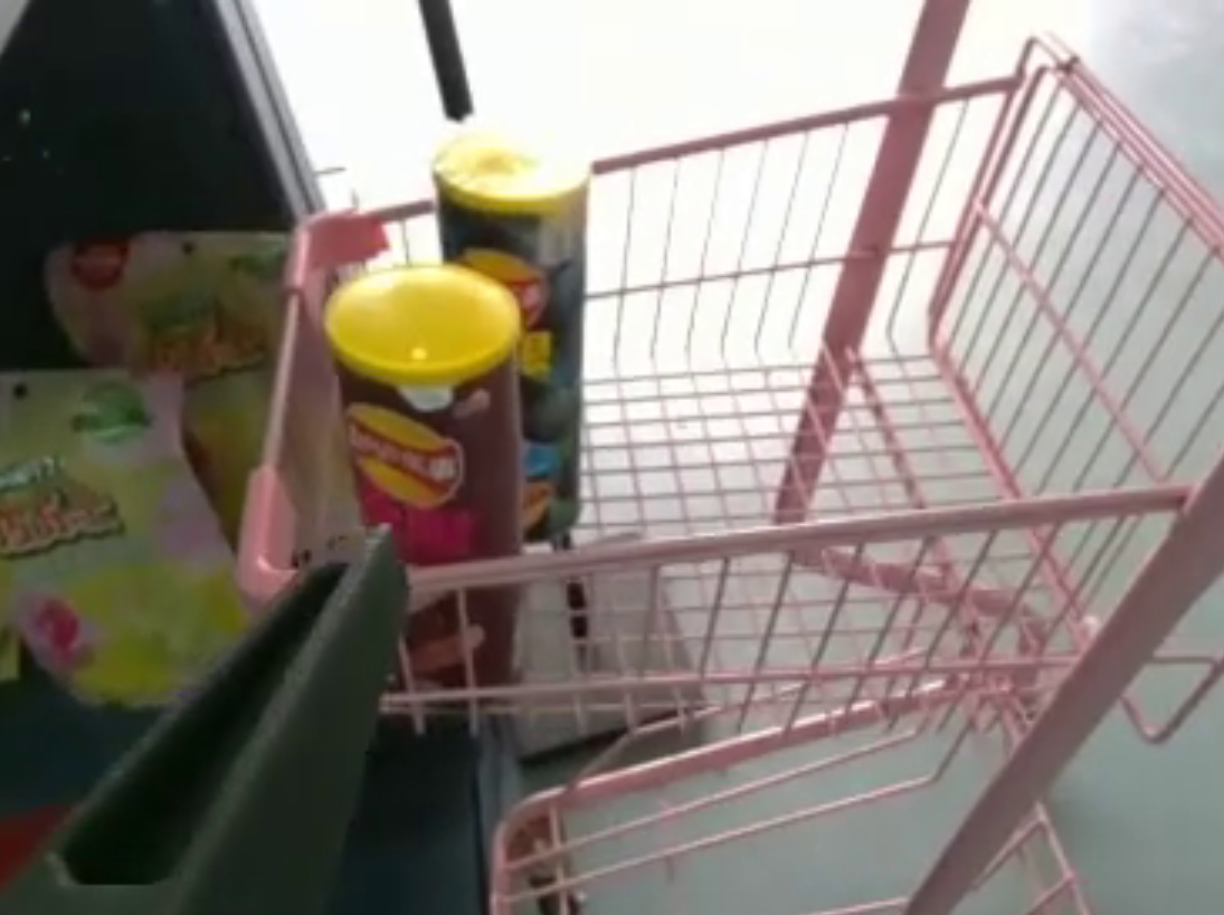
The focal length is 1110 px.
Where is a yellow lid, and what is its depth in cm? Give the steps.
Position in the image: (417, 320)
Endpoints: (326, 326), (518, 326)
Size in the image = 518 - 326 = 192 px
Physical size ≈ 6.6 cm
Depth = focal length · physical size / size in the image = 1110 · 6.6 / 192 = 38.2 cm
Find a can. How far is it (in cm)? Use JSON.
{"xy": [514, 196], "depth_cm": 46.8}
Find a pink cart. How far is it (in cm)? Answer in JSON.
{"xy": [880, 239], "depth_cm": 74.3}
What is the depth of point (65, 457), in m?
0.57
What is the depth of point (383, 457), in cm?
41.3
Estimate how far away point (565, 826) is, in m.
1.11
